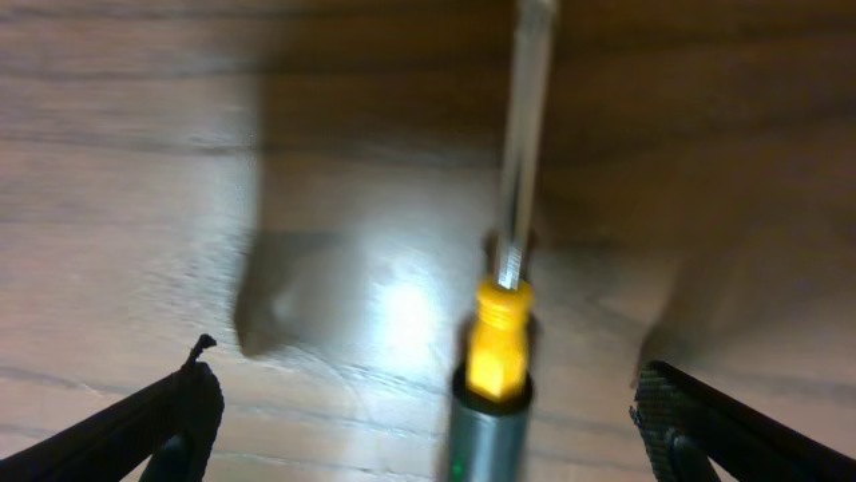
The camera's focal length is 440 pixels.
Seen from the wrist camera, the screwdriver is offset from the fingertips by 13 millimetres to the right.
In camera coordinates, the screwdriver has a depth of 85 millimetres.
